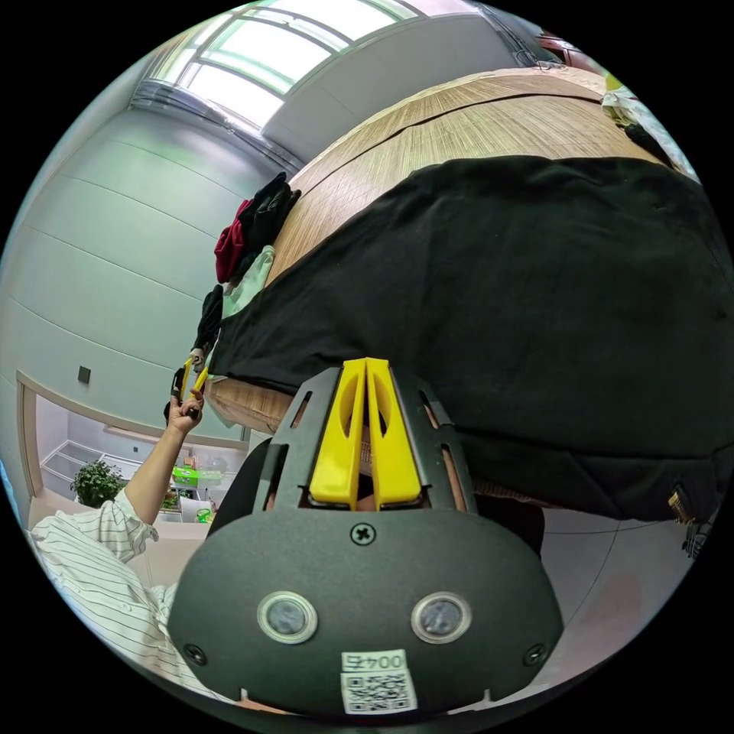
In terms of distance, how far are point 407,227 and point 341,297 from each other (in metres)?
0.105

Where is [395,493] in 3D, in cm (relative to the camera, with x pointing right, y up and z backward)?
(0.9, -3.8, -6.0)

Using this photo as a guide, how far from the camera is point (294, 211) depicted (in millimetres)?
659

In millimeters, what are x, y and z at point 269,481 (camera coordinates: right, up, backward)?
(-33, -36, -62)

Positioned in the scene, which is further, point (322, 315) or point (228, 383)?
point (228, 383)

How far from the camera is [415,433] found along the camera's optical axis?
78 millimetres

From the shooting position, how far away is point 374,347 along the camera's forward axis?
0.569 feet

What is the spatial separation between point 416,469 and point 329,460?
0.030m

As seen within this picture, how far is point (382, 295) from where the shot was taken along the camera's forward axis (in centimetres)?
18.2

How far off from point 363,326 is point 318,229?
15.35 inches

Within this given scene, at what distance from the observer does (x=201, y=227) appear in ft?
4.328

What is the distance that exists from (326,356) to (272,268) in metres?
0.511

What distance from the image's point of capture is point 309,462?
0.068 meters

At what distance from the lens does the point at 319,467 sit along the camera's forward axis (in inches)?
2.66

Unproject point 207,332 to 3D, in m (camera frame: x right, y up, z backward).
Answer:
(-0.613, 0.154, -0.678)

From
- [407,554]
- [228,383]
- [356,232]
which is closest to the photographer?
[407,554]

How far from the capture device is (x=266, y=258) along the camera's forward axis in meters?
0.578

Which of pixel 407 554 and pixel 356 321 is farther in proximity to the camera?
pixel 356 321

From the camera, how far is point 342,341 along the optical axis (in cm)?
20.2

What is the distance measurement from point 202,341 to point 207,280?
1.252 meters

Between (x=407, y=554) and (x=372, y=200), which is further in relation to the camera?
(x=372, y=200)

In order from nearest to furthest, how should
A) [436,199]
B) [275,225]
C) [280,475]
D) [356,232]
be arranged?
[280,475] < [436,199] < [356,232] < [275,225]

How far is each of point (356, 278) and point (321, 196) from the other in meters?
0.546
